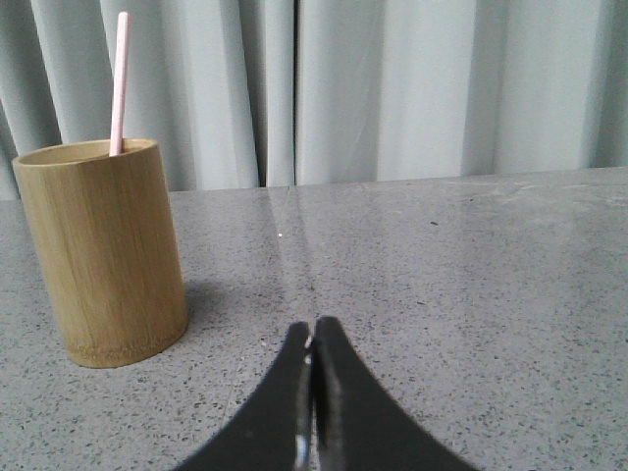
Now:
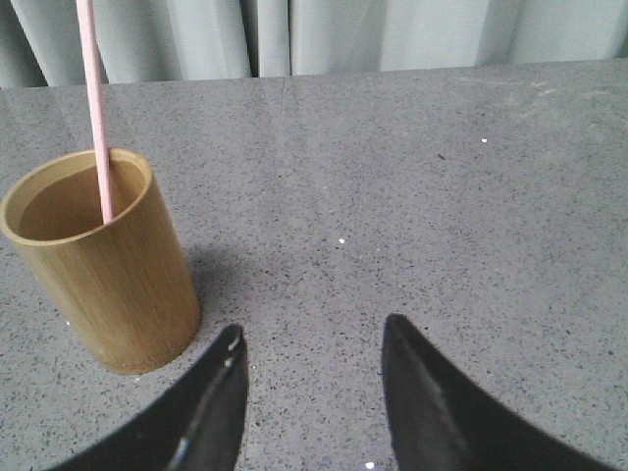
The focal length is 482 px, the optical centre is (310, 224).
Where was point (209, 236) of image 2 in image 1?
[205, 275]
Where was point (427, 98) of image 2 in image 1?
[418, 193]
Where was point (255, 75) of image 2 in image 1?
[263, 185]
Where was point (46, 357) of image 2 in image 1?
[17, 358]
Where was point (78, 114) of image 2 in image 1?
hidden
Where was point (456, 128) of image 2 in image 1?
[447, 207]
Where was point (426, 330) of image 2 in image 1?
[425, 329]
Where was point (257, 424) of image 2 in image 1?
[237, 402]
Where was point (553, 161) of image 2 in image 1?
[542, 223]
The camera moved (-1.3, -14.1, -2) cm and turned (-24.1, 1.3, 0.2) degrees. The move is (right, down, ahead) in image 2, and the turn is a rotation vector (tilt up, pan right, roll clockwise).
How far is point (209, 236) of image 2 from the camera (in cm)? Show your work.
Same point in image 1: (205, 275)
Lens distortion: small
Without the rotation = (205, 275) rotated by (24.1, -1.3, -0.2) degrees = (188, 67)
Disparity in y = 67 − 236 = -169 px
Pixels from centre = 67 − 224 = -157 px
Depth = (focal length × move down − pixels from centre × move ahead) / disparity = (482 × (-14.1) − (-157) × (-2)) / (-169) = (-6796.2 − 314) / (-169) = -7110.2 / (-169) = 42.1 cm
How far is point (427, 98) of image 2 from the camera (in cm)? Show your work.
Same point in image 1: (418, 193)
Lens distortion: small
Without the rotation = (418, 193) rotated by (24.1, -1.3, -0.2) degrees = (419, -30)
Disparity in y = -30 − 98 = -128 px
Pixels from centre = -30 − 224 = -254 px
Depth = (focal length × move down − pixels from centre × move ahead) / disparity = (482 × (-14.1) − (-254) × (-2)) / (-128) = (-6796.2 − 508) / (-128) = -7304.2 / (-128) = 57.1 cm
